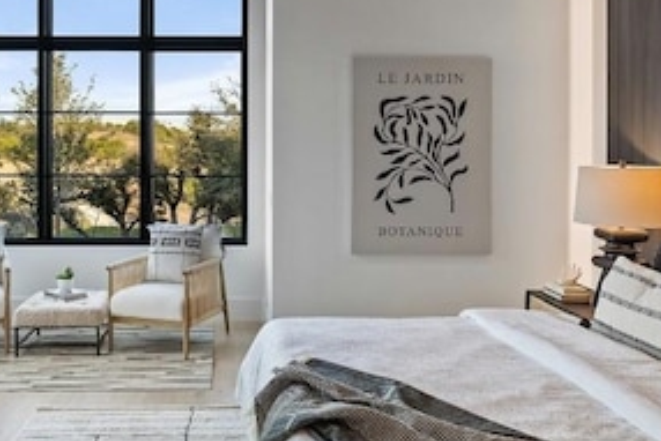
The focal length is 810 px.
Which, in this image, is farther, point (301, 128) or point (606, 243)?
point (301, 128)

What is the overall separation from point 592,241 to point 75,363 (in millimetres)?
3400

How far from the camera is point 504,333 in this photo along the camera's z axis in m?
3.34

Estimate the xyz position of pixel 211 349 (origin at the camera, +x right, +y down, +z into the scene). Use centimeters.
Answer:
(-84, 89, 565)

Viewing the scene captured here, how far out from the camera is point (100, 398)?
175 inches

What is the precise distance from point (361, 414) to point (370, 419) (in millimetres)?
27

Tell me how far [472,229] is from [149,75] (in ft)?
9.67

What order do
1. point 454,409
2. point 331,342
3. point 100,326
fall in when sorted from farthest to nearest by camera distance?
point 100,326 > point 331,342 > point 454,409

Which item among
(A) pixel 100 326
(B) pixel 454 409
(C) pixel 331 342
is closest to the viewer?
(B) pixel 454 409

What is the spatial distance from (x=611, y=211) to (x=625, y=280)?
2.68 ft

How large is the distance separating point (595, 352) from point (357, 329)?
91 cm

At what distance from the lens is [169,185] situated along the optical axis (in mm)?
6712

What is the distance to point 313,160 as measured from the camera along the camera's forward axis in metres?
5.56

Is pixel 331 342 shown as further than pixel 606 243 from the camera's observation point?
No

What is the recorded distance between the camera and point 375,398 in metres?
2.39

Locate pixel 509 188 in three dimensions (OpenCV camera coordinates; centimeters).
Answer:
(120, -23, 569)

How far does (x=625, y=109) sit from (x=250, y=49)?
3.12 metres

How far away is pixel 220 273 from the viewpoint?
5957 mm

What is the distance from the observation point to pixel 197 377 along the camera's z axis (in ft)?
16.2

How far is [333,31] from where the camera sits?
549 cm

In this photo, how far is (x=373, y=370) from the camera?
9.29 ft

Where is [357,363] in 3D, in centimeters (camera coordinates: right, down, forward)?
(8, 49, 290)

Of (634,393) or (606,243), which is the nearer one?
(634,393)
